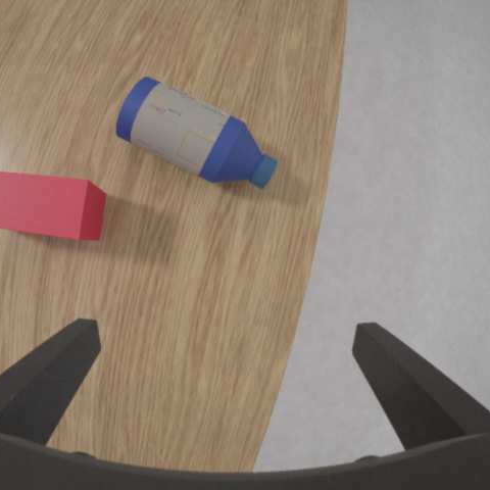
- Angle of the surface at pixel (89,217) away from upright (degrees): 0°
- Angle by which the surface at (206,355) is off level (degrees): 0°
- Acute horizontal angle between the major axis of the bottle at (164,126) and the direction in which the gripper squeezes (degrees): 25°
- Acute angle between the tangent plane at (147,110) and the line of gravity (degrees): 74°
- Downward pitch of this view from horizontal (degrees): 77°
